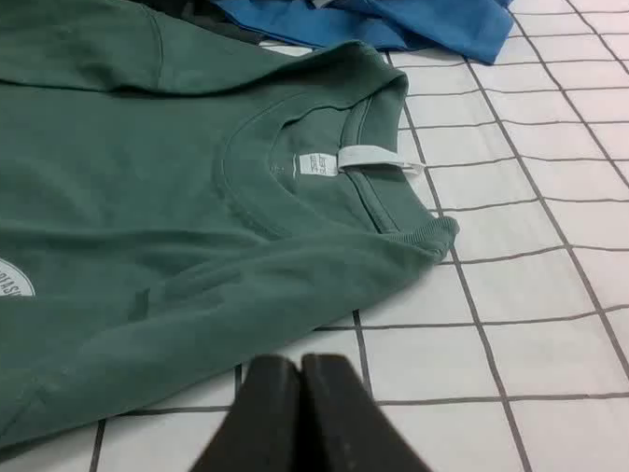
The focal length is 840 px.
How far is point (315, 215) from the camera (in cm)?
40.4
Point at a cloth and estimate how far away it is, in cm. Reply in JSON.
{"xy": [398, 17], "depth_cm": 56.4}
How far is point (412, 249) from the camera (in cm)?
36.5
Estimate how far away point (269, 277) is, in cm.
34.4
